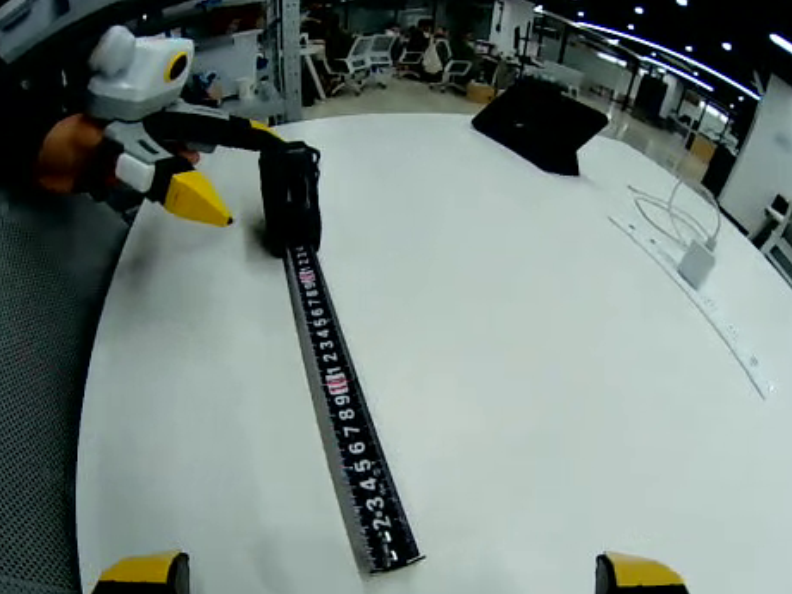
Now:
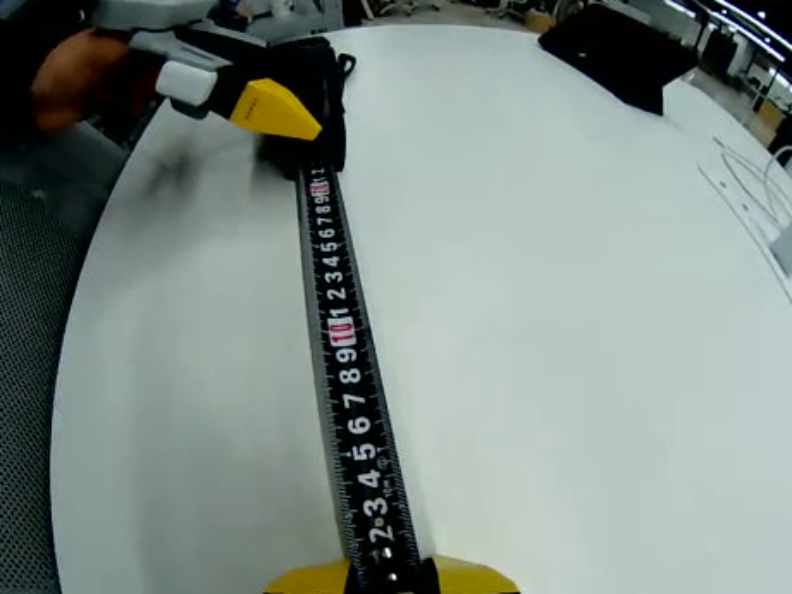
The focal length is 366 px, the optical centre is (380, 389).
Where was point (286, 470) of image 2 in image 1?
[294, 476]
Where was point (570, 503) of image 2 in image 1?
[517, 482]
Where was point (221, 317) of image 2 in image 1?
[231, 367]
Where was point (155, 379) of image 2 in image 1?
[177, 415]
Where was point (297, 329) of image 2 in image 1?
[294, 374]
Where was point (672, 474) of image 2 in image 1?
[601, 456]
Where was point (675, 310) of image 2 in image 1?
[590, 336]
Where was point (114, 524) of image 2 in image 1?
[140, 535]
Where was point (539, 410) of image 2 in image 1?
[482, 418]
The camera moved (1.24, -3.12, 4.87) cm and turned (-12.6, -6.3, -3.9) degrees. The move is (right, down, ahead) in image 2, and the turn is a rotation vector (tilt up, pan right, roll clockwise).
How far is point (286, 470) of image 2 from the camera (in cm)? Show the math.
In image 1: (294, 476)
Lens distortion: small
With the camera's turn undone = (294, 476) rotated by (12.6, 6.3, 3.9) degrees = (335, 389)
Shift in y = 389 − 470 = -81 px
Pixels from centre = 389 − 389 = 0 px
Depth = (focal length × move down − pixels from centre × move ahead) / shift = (366 × (-3.12) − 0 × 4.87) / (-81) = (-1141.92 − 0) / (-81) = -1141.92 / (-81) = 14.1 cm
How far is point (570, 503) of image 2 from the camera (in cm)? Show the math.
In image 1: (517, 482)
Lens distortion: too large to triangulate
Depth by eye ≈ 13.0 cm
